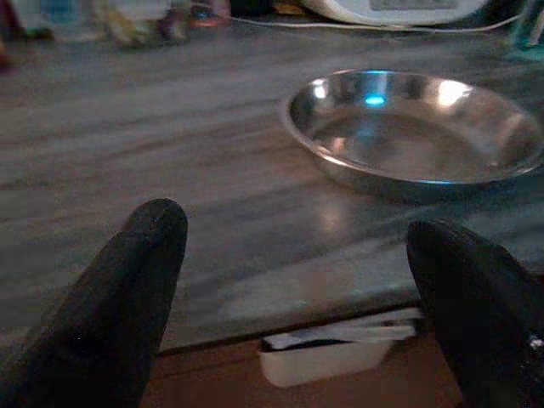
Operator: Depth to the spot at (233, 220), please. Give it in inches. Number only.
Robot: 7.2
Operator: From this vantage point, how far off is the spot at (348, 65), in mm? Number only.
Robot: 372
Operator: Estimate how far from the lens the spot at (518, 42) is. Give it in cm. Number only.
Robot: 41.1
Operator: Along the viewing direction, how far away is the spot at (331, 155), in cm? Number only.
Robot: 18.7
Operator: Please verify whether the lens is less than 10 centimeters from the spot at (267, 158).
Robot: no
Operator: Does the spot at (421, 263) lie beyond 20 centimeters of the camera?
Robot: no
